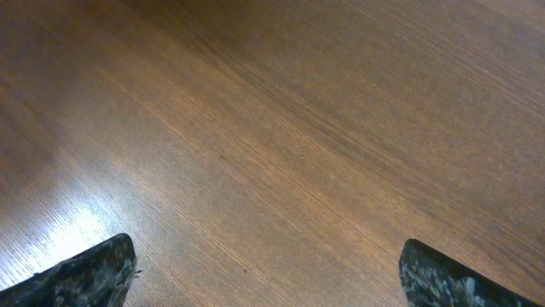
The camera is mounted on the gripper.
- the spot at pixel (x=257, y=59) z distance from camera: 36.5 centimetres.
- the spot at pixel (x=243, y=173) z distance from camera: 33.2 centimetres.
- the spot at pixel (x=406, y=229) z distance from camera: 30.5 centimetres.
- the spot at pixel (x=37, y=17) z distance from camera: 40.6 centimetres.
